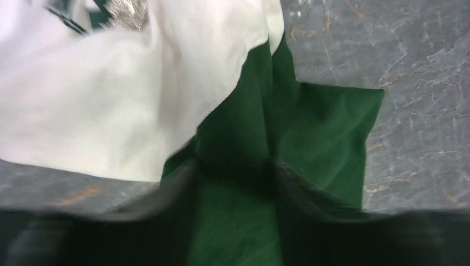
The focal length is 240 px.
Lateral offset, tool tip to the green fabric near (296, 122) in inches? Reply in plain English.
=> Measured left/right from the fingertips, the green fabric near (296, 122) sits 1.7in to the right.
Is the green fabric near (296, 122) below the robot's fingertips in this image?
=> No.
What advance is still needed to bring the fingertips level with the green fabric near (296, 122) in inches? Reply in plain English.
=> The axial distance from the jaws to the green fabric near (296, 122) is 1.3in.
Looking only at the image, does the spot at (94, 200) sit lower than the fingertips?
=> Yes.
